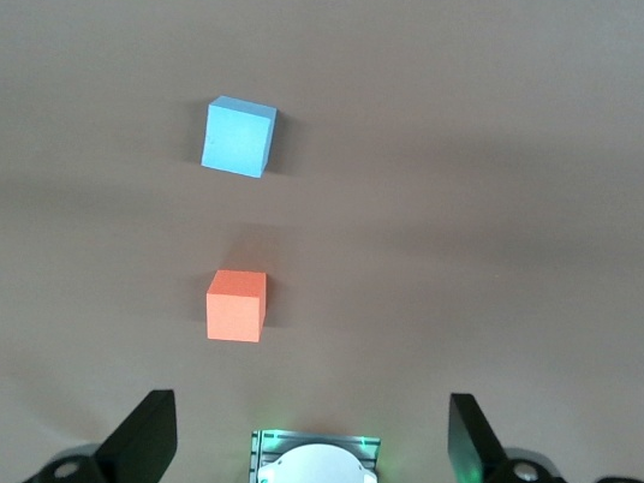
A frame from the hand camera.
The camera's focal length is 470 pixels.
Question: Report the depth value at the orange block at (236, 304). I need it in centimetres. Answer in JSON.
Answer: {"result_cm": 54.6}

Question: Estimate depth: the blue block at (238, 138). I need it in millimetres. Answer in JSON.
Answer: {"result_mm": 457}

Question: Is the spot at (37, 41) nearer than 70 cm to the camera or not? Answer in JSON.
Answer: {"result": true}

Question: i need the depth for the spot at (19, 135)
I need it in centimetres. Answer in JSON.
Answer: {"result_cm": 52.1}

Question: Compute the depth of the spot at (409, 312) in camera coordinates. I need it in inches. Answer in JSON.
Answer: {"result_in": 24.2}

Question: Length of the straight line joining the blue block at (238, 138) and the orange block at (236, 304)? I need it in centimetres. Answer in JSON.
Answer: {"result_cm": 19.5}

